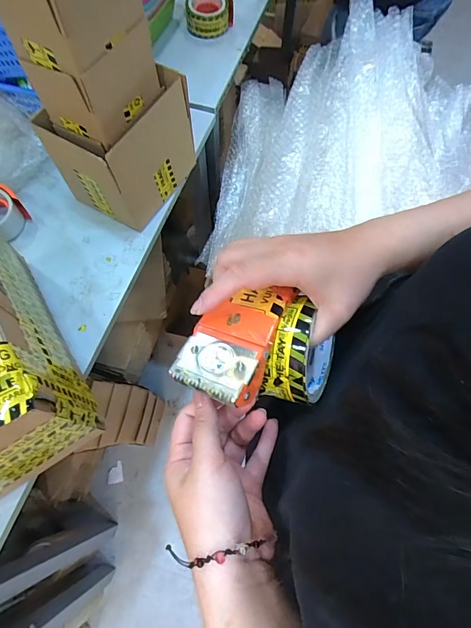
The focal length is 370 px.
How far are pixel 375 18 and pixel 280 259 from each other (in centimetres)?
74.6

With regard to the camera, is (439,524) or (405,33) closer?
(439,524)

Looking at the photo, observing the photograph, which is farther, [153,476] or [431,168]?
[153,476]

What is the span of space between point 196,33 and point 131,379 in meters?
0.91

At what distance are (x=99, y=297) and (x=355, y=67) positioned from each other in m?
0.64

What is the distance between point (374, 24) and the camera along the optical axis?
0.73m

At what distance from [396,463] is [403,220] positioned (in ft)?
0.73

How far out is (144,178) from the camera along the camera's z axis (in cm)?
64.7

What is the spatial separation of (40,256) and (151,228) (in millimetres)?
205

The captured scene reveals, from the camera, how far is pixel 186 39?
2.954 ft

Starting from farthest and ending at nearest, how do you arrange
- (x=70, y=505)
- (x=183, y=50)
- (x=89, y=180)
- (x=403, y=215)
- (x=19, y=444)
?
(x=70, y=505) > (x=183, y=50) > (x=89, y=180) > (x=19, y=444) > (x=403, y=215)

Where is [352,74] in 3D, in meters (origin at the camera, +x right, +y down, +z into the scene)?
(0.219, -0.448, 0.699)

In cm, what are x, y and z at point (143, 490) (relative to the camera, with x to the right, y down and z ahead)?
(-30.4, 58.2, 123.3)

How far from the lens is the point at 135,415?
1.05 metres

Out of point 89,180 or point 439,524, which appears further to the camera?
point 89,180

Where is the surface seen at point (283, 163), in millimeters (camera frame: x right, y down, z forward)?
(87, -273, 680)

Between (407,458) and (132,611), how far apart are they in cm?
131.5

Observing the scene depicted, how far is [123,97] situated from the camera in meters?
0.56

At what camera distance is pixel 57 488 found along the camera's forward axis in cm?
97.1

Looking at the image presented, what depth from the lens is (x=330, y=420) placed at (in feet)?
0.71

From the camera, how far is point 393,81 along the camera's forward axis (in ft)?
2.28

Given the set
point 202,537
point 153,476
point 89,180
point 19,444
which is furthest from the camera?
point 153,476

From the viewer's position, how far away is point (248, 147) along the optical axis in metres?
0.85
